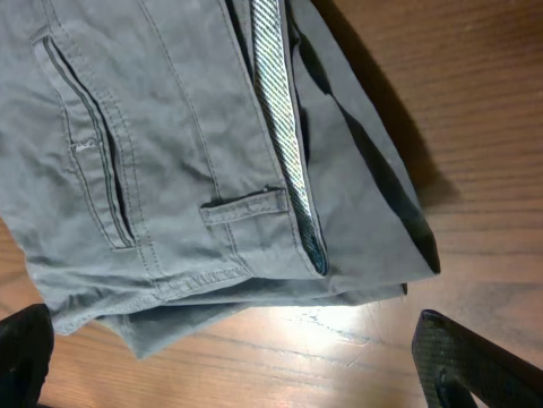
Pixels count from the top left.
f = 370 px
Okay, the spot at (411, 215) versus the spot at (424, 316): which one's closer to the camera? Answer in JSON.
=> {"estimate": "spot at (424, 316)"}
Between the spot at (535, 56) and the spot at (424, 316), how far is it (m)? Answer in JSON.
=> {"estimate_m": 0.125}
From where this photo was taken, how far away is the spot at (535, 56) (m)? Answer in JSON.
=> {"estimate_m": 0.157}
distance from camera to the spot at (84, 111) (m)? Answer in JSON.
=> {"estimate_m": 0.210}
Range to the spot at (2, 283) (m)? Answer in JSON.
=> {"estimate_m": 0.333}
